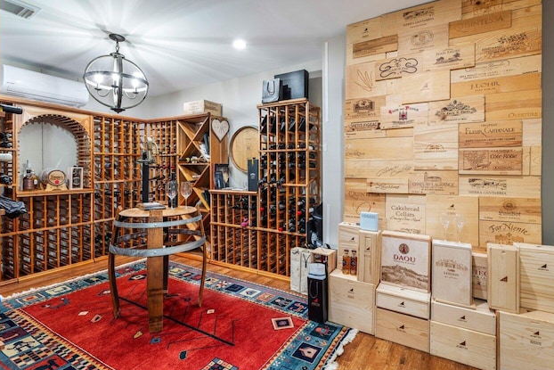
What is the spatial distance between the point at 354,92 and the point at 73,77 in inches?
160

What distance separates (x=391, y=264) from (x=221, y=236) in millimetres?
2340

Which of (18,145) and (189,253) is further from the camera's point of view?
(189,253)

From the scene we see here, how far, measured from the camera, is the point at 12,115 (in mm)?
3266

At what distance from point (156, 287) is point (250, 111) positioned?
2765 mm

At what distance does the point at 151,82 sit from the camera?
447cm

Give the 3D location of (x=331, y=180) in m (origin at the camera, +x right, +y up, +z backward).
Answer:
(0.57, 0.05, -2.99)

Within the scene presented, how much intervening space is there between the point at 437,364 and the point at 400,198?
1216mm

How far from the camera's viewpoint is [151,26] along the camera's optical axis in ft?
8.92

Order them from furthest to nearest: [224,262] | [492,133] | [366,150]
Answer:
[224,262] → [366,150] → [492,133]

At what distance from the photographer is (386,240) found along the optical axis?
7.66ft

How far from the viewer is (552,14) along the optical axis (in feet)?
6.79

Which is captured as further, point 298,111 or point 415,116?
point 298,111

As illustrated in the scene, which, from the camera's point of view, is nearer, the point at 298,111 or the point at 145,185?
the point at 145,185

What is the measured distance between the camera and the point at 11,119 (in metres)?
3.26

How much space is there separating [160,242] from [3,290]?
2.33 metres

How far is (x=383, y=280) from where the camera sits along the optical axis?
2.36m

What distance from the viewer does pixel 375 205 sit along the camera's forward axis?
2.60 meters

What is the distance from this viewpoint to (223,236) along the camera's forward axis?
396 cm

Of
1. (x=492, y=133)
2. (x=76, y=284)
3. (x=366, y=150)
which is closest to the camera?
(x=492, y=133)

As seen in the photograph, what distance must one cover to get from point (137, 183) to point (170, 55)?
2182mm

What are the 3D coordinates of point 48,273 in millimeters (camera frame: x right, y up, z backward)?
(-2795, -1078, -3545)

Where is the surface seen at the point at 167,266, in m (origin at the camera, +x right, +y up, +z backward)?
(-1.12, -0.83, -2.95)
